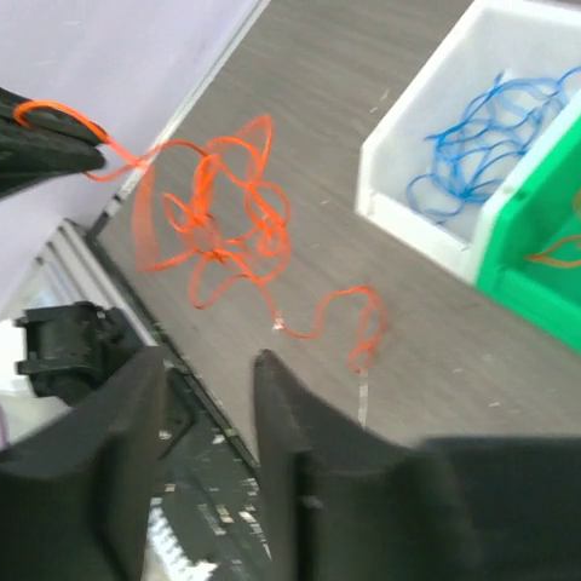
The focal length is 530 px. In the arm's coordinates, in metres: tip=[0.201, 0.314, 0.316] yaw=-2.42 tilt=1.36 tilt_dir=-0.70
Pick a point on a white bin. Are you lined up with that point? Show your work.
White bin: pixel (519, 39)
Going straight down, the gripper lands at: (466, 466)
Gap right in the image ≈ 0.111 m
Gap up in the image ≈ 0.290 m
Image right, in the arm's axes = (cos(yaw), sin(yaw)) = (cos(-2.42), sin(-2.42)) = (-0.751, -0.661)
Image up, in the arm's axes = (-sin(yaw), cos(yaw)) = (0.661, -0.751)
Move = gap right × image right + gap up × image up = 0.111 × (-0.751, -0.661) + 0.290 × (0.661, -0.751) = (0.108, -0.291) m
New position = tip + move = (0.201, 0.314) + (0.108, -0.291) = (0.309, 0.023) m
Distance to move = √(0.108² + (-0.291)²) = 0.310 m
Lined up (within 0.02 m)? 0.310 ≥ 0.02, so no
